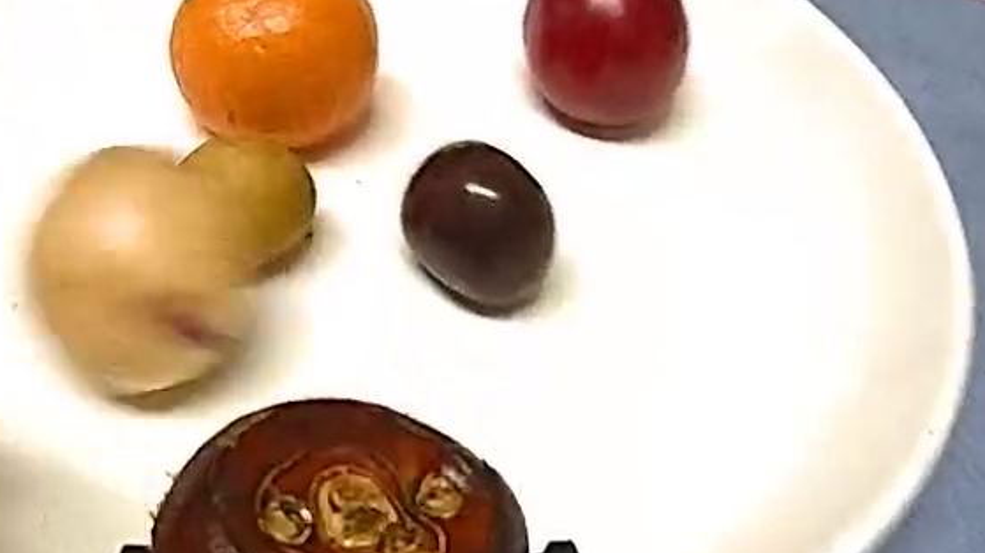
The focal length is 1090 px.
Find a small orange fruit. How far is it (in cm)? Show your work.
Position in the image: (277, 37)
Opposite edges: (173, 27), (376, 63)
Size in the image = sqrt((376 - 173)^2 + (63 - 27)^2) = 206 px
True size ≈ 4.3 cm
Depth = focal length * true size / size in the image = 1090 * 4.3 / 206 = 22.8 cm
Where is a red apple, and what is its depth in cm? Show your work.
Position in the image: (610, 29)
Opposite edges: (524, 39), (688, 39)
Size in the image = 688 - 524 = 164 px
True size ≈ 3.7 cm
Depth = focal length * true size / size in the image = 1090 * 3.7 / 164 = 24.6 cm
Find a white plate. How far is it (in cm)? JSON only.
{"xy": [726, 386], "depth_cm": 19.6}
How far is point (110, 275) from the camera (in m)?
0.172
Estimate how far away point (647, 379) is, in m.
0.199
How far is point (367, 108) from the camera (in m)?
0.250
